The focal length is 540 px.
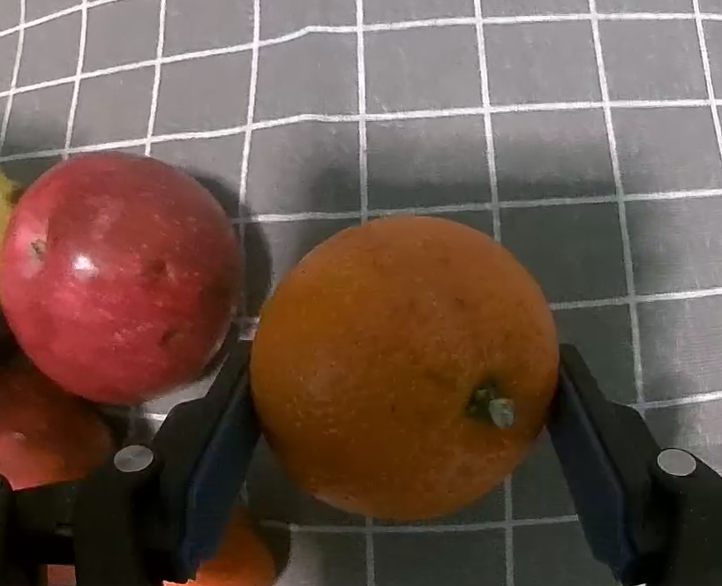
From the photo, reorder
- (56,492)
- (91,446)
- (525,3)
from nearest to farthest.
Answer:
(56,492) < (91,446) < (525,3)

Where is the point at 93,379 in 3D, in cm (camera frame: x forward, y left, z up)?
(12.7, 6.9, -2.4)

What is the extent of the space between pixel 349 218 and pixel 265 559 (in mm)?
104

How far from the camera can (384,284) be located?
0.092 meters

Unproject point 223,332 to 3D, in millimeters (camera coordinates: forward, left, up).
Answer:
(143, 37, -11)

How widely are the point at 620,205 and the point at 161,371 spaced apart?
5.54 inches

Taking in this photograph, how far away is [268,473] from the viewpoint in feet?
0.518

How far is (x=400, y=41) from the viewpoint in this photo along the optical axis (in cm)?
16.7

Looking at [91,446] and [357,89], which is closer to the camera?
[91,446]

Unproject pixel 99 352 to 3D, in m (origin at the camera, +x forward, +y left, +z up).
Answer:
(0.121, 0.063, -0.016)

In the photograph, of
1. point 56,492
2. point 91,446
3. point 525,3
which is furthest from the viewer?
point 525,3

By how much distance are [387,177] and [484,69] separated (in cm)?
4.8

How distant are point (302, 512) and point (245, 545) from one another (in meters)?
0.028

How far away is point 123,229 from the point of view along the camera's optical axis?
0.118m

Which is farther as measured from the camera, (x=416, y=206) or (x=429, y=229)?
(x=416, y=206)

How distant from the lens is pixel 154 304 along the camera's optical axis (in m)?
0.122

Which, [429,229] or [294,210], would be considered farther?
[294,210]

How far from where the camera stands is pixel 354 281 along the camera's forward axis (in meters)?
0.094

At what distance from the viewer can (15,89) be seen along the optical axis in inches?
7.68

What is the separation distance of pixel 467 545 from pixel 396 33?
0.535 feet

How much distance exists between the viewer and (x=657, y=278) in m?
0.148

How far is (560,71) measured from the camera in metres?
0.159
